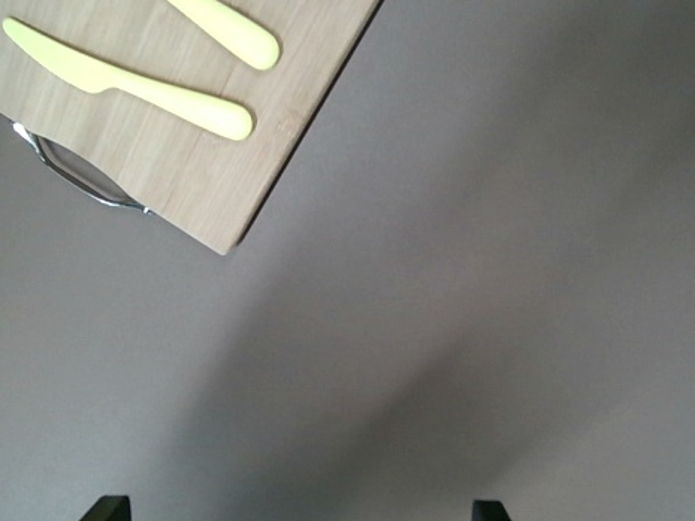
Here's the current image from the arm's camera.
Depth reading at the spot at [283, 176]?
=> Depth: 399 mm.
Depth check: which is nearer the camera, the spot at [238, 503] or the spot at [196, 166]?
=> The spot at [196, 166], I think.
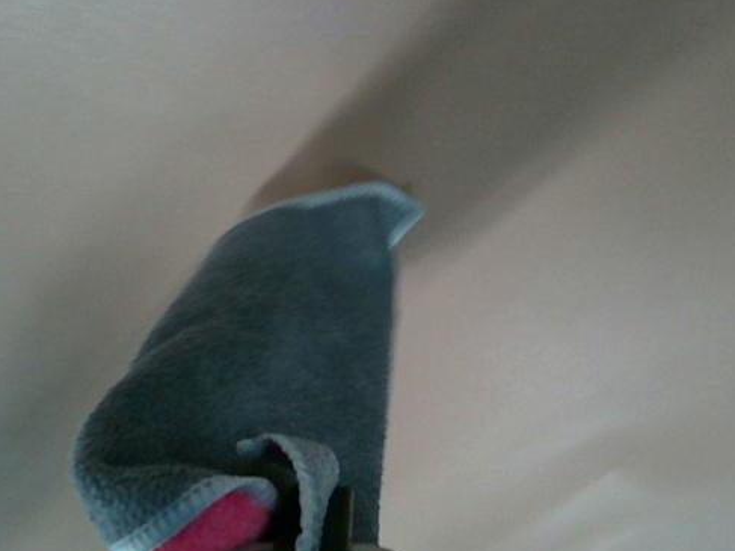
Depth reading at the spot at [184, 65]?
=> Depth: 251 mm.
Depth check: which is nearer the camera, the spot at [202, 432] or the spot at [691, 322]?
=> The spot at [202, 432], I think.
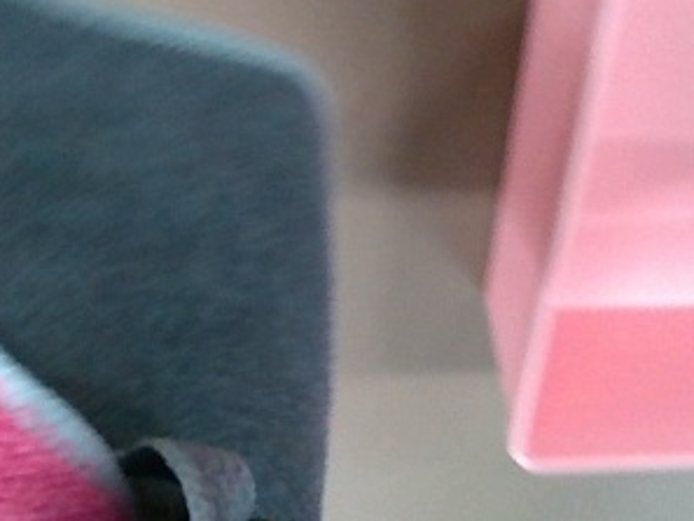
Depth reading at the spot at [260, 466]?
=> Depth: 186 mm.
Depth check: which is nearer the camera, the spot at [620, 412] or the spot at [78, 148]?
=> The spot at [78, 148], I think.
